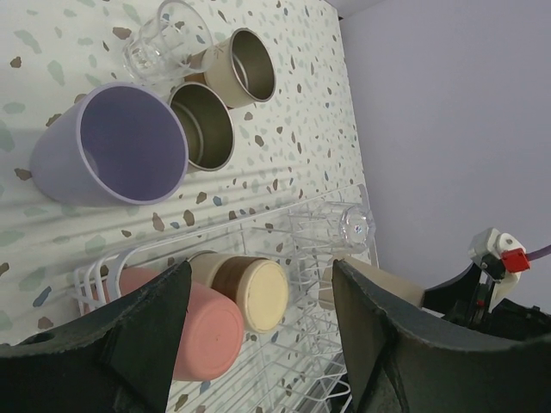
Operator: The beige cup seen at (x=253, y=281) sits on which side of the fingers, left or right?
Robot: left
Operator: Tell me the along-axis distance from the gripper's tips to the tan-based cup seen at (x=203, y=115). [cm] Leave out the unit.
Robot: 20.8
Operator: Say how far the tool tip is from the coral-pink cup seen at (x=211, y=340). [cm] Leave out the unit.
Robot: 9.5
Operator: Do you need to move left to be aligned with the tan-based cup seen at (x=203, y=115)?
Robot: Yep.
